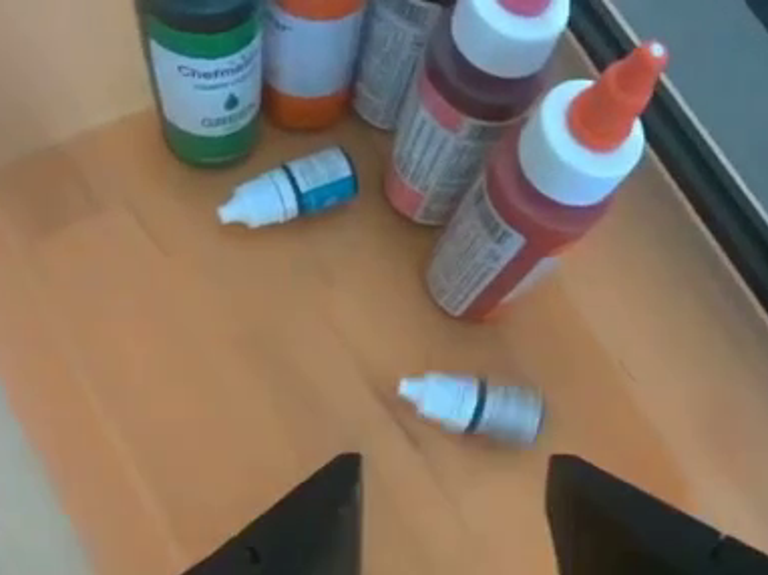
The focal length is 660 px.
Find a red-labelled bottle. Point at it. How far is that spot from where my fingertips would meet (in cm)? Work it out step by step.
Where the fingertips would meet: at (457, 478), depth: about 10.9 cm
Red-labelled bottle: at (563, 161), depth: about 15.3 cm
Ahead = object depth - fingertip depth = 15.3 - 10.9 = 4.4 cm
Right of the fingertips: about 2.9 cm
Down from the fingertips: about -6.6 cm
Distance = sqrt(ahead^2 + right^2 + down^2) = sqrt(4.4^2 + 2.9^2 + (-6.6)^2) = 8.4 cm
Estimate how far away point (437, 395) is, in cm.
21.8
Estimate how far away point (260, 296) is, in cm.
22.7
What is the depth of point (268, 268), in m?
0.231
